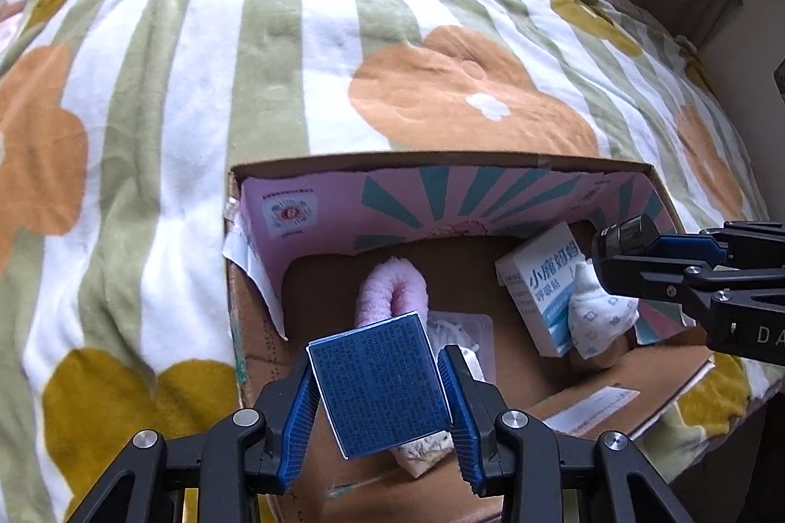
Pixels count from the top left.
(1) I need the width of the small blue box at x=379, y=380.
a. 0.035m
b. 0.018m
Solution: a
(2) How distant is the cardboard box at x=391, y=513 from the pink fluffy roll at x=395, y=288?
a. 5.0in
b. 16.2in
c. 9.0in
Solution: a
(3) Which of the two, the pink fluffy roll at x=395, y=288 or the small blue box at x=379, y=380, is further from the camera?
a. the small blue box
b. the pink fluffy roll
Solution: b
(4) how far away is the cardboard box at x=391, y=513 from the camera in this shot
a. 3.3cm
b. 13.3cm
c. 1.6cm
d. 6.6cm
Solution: b
